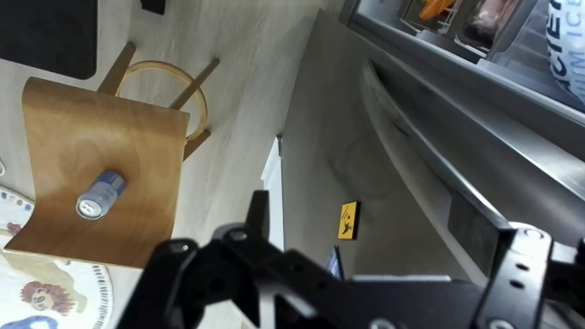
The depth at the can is 78 centimeters.
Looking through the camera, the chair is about 94 centimeters away.
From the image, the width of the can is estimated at 7 centimeters.
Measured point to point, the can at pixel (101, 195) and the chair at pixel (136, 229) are 19 centimeters apart.
